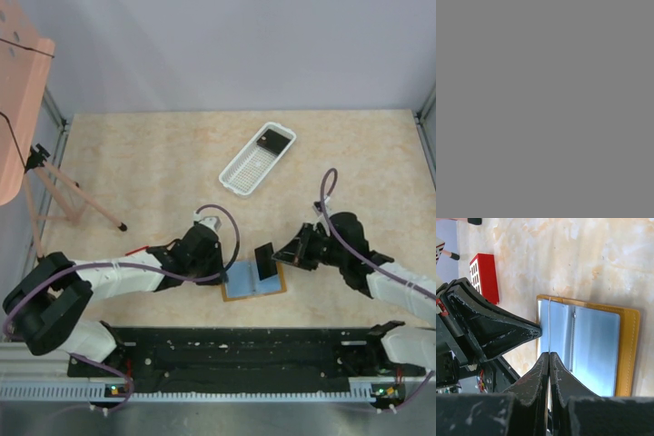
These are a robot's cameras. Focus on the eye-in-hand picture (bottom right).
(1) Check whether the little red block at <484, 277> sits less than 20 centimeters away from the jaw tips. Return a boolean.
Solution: False
